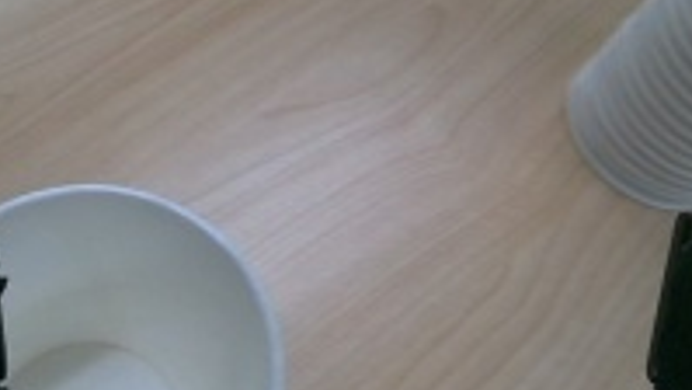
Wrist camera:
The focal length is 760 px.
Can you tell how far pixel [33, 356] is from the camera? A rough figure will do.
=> About 8 in.
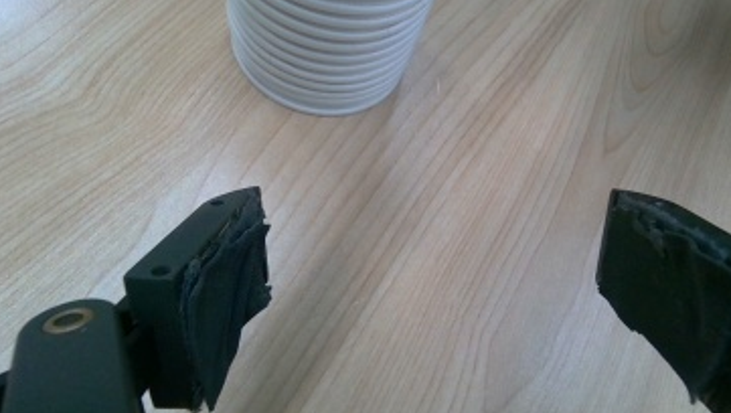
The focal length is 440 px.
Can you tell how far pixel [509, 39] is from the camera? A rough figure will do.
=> About 8 in.
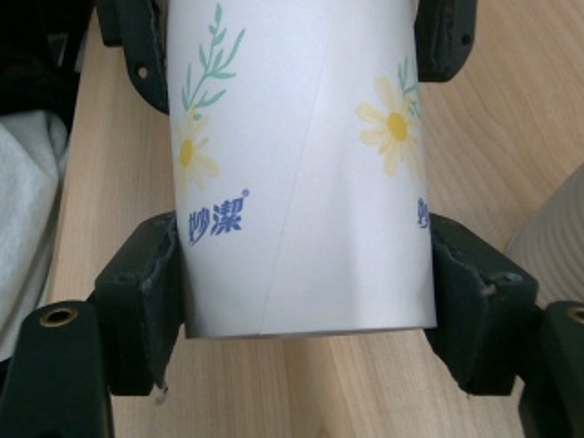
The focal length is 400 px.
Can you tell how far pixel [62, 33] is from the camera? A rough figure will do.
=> About 12 in.
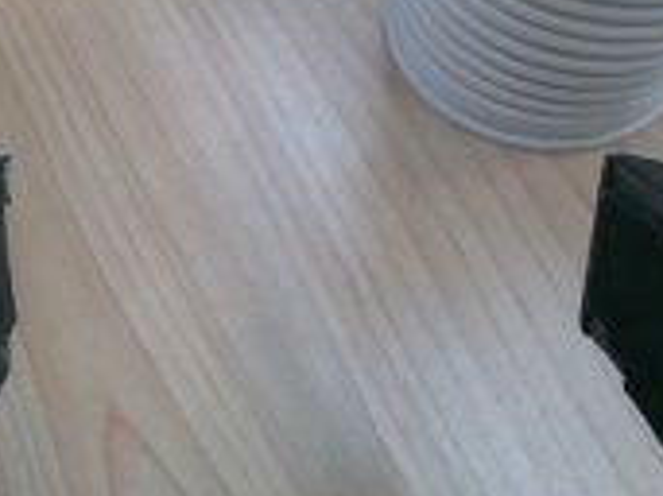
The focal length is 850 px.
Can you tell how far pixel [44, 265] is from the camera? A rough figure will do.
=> About 7 in.
